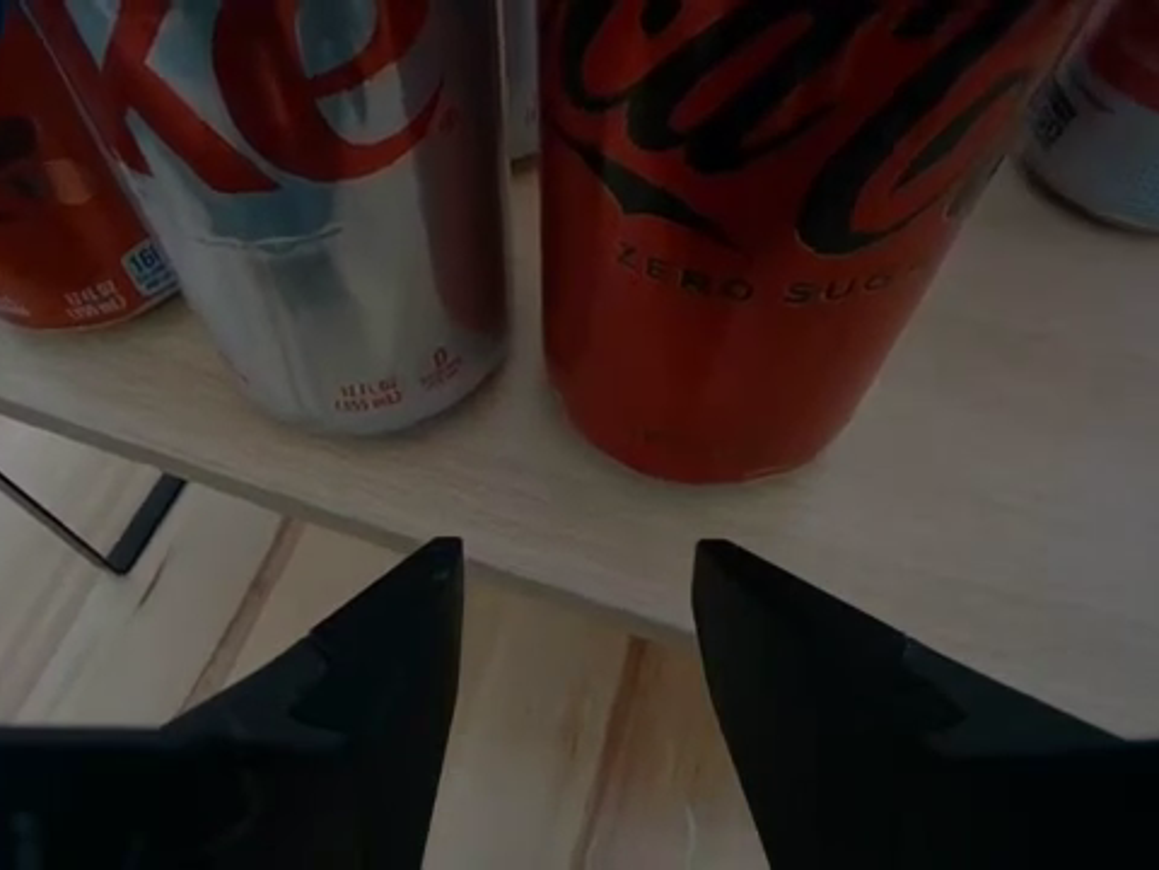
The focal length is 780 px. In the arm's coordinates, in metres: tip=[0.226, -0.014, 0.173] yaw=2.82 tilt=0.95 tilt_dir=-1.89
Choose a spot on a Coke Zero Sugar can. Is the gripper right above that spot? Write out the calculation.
Coke Zero Sugar can: pixel (778, 131)
Spot straight below the gripper: (547, 810)
Gap right in the image ≈ 0.019 m
Gap up in the image ≈ 0.026 m
Image right, in the arm's axes = (cos(yaw), sin(yaw)) = (cos(2.82), sin(2.82)) = (-0.949, 0.316)
Image up, in the arm's axes = (-sin(yaw), cos(yaw)) = (-0.316, -0.949)
Move = gap right × image right + gap up × image up = 0.019 × (-0.949, 0.316) + 0.026 × (-0.316, -0.949) = (-0.026, -0.019) m
Goal = tip + move = (0.226, -0.014) + (-0.026, -0.019) = (0.200, -0.033) m
Distance to move = √((-0.026)² + (-0.019)²) = 0.032 m
Lined up (within 0.02 m)? 0.032 ≥ 0.02, so no
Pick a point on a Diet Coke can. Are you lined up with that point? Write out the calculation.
Diet Coke can: pixel (295, 117)
Spot straight below the gripper: (547, 810)
Gap right in the image ≈ -0.037 m
Gap up in the image ≈ 0.045 m
Image right, in the arm's axes = (cos(yaw), sin(yaw)) = (cos(2.82), sin(2.82)) = (-0.949, 0.316)
Image up, in the arm's axes = (-sin(yaw), cos(yaw)) = (-0.316, -0.949)
Move = gap right × image right + gap up × image up = -0.037 × (-0.949, 0.316) + 0.045 × (-0.316, -0.949) = (0.021, -0.054) m
Goal = tip + move = (0.226, -0.014) + (0.021, -0.054) = (0.247, -0.068) m
Distance to move = √(0.021² + (-0.054)²) = 0.058 m
Lined up (within 0.02 m)? 0.058 ≥ 0.02, so no
